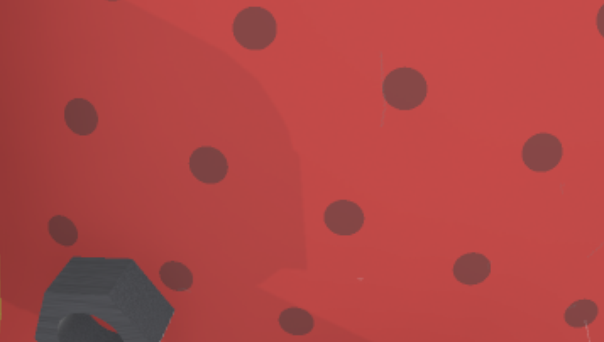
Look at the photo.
The range from the camera to pixel (413, 325) is 11.6 centimetres.
Measured point to point, pixel (413, 325) and pixel (591, 214) are 4.3 centimetres apart.
The distance from the camera to pixel (454, 310) comes out to 11.3 centimetres.
The distance from the camera to pixel (417, 288) is 11.2 centimetres.
